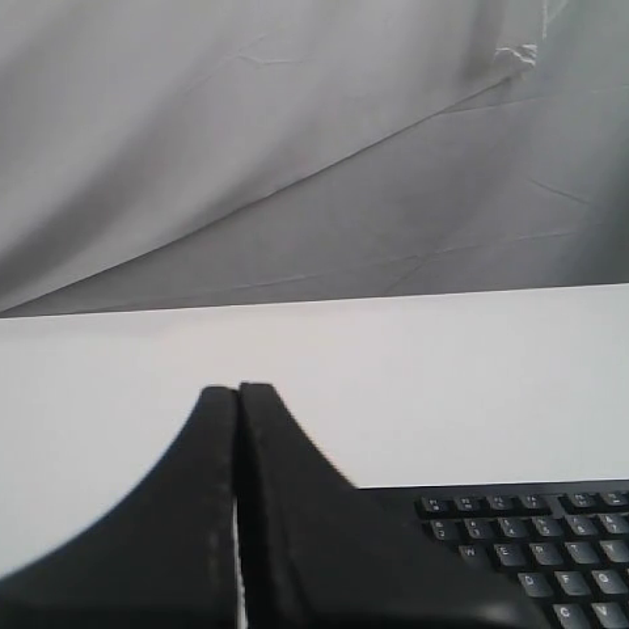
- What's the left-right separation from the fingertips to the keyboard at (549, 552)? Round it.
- 11 cm to the right
